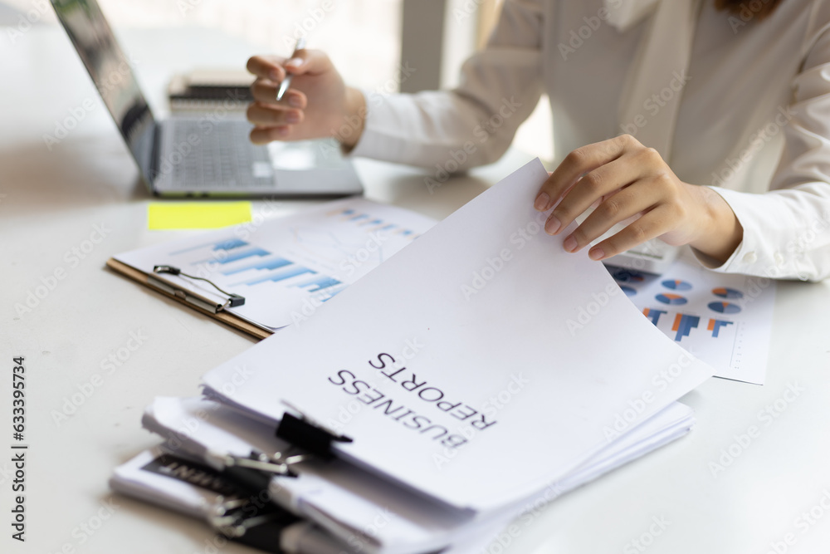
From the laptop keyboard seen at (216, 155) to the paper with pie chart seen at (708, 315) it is 49 centimeters.
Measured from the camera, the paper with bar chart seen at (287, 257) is 80 centimeters away.
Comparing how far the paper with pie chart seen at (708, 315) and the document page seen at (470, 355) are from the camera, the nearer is the document page.
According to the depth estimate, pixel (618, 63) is 102 centimeters from the camera.
